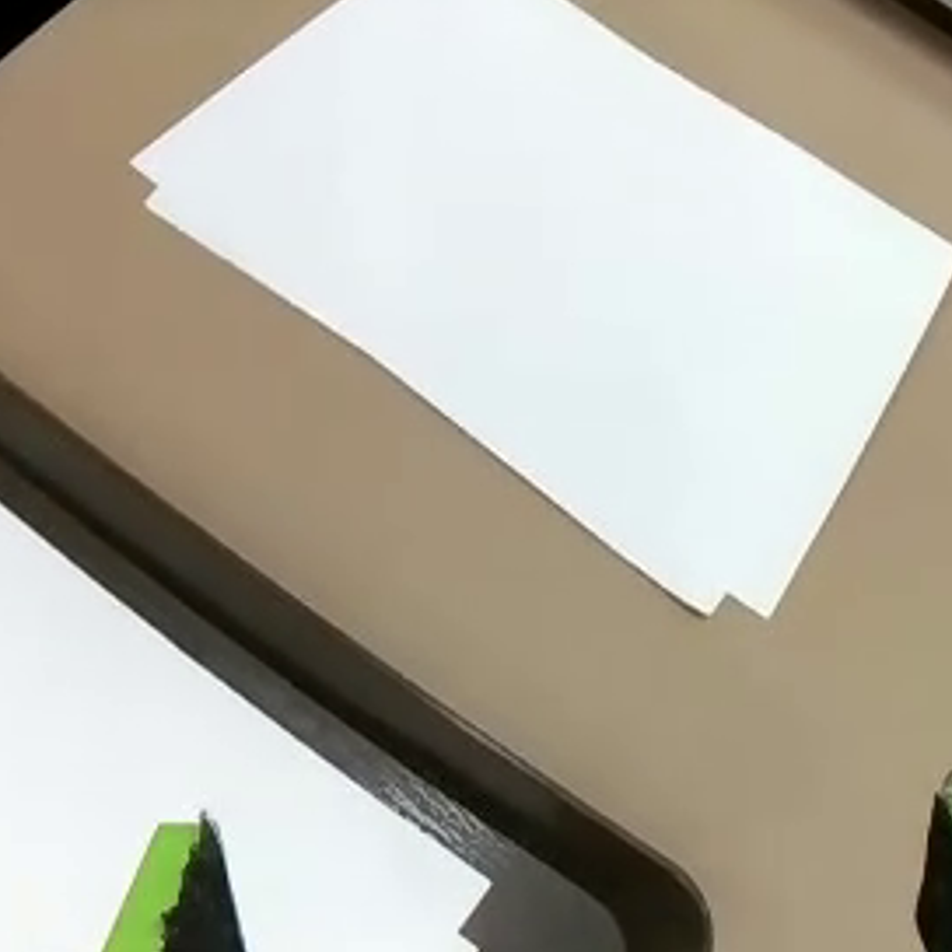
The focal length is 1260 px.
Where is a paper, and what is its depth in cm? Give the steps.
Position in the image: (666, 313)
Endpoints: (269, 57), (860, 451)
Span in pixels = √((860 − 269)² + (451 − 57)²) = 710 px
Physical span ≈ 30.8 cm
Distance from the camera = focal length × physical span / span in pixels = 1260 × 30.8 / 710 = 54.7 cm
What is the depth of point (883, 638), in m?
0.48
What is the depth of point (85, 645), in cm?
41.3
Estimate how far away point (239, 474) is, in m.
0.45
